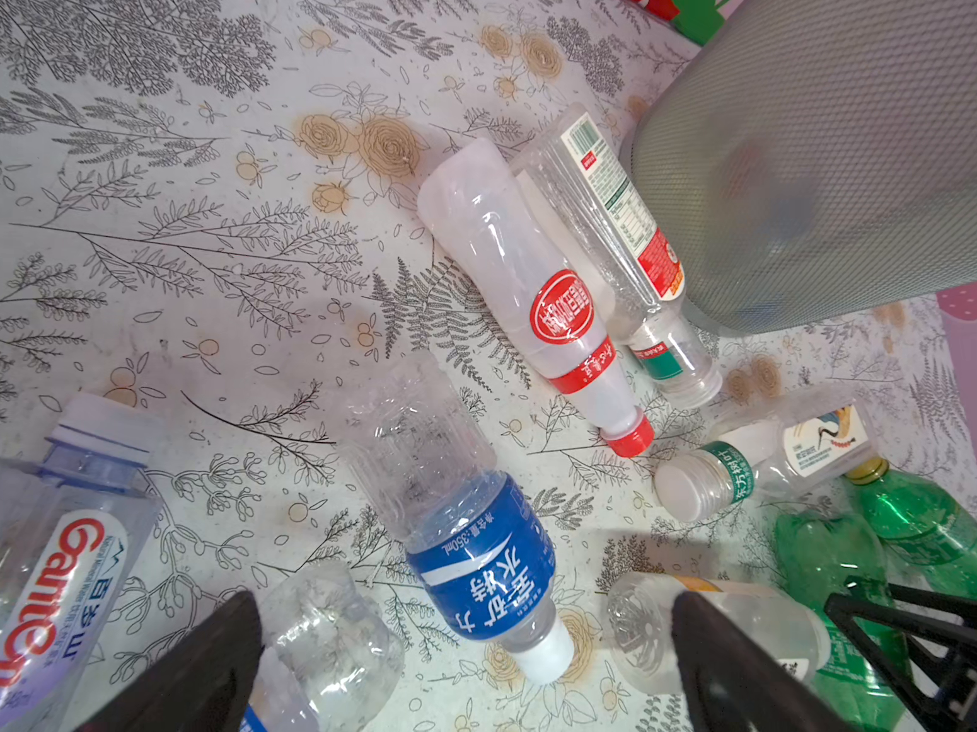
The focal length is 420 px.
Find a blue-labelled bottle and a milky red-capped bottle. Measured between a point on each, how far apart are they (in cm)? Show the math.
Blue-labelled bottle: at (472, 545), depth ~ 18.3 cm
Milky red-capped bottle: at (537, 290), depth ~ 23.6 cm
Offset across the image ~ 11.8 cm
Depth offset = 23.6 - 18.3 = 5.3 cm
Straight-line distance = sqrt(offset across the image**2 + depth offset**2) = sqrt(11.8**2 + 5.3**2) = 12.9 cm
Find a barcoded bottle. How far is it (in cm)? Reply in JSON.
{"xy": [616, 217], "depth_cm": 25.1}
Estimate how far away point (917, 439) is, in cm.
47.0
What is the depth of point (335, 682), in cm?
15.6
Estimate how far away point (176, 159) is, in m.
0.226
